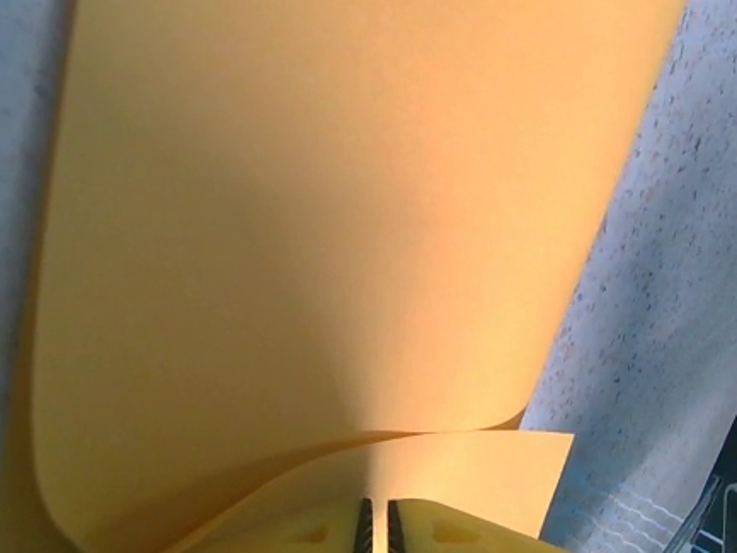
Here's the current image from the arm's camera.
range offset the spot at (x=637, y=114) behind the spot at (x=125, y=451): 2.6 inches
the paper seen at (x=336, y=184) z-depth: 2.7 inches
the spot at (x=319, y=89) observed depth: 2.5 inches
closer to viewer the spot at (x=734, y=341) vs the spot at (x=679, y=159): the spot at (x=679, y=159)
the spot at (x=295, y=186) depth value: 2.6 inches
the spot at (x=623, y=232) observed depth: 5.8 inches
